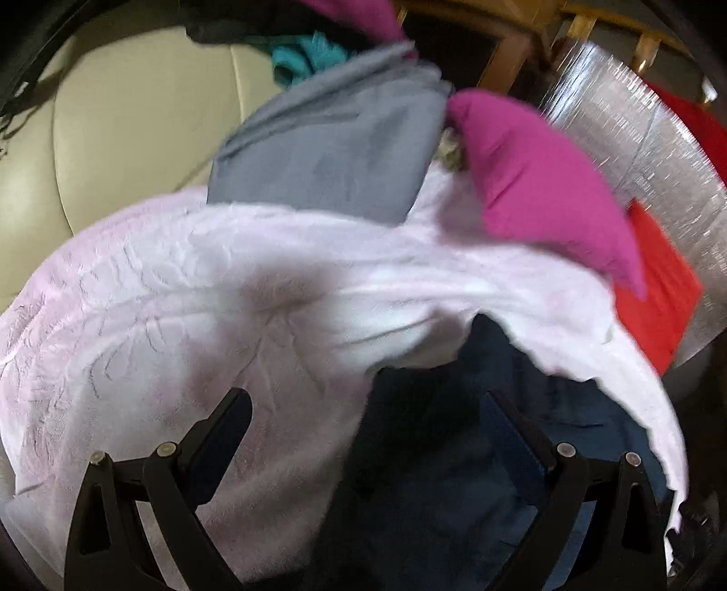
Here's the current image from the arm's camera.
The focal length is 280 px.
(1) What's the depth to the spot at pixel (397, 385) (inches)? A rough figure will do.
Solution: 6 in
(2) What's the depth to the spot at pixel (375, 216) (inches)? A rough figure will do.
Solution: 13 in
(3) What's the depth to the spot at pixel (191, 414) (inches)? A rough figure will do.
Solution: 6 in
(4) What's the depth to the spot at pixel (501, 438) (inches)? A rough figure will do.
Solution: 3 in
